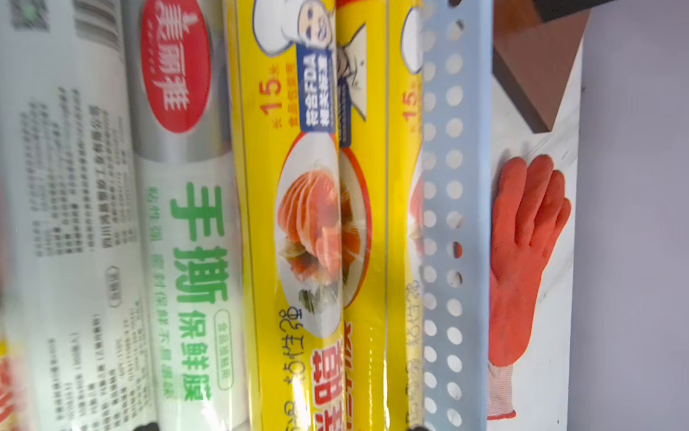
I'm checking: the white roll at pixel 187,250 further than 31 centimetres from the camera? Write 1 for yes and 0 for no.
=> 0
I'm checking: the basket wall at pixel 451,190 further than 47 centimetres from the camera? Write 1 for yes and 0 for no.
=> 0
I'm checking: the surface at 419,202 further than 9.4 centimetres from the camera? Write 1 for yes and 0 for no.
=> 1
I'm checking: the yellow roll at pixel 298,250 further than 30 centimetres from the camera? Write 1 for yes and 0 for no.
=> 0
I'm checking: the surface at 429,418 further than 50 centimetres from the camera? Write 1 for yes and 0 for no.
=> 0
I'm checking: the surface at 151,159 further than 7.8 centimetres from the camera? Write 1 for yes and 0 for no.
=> 1
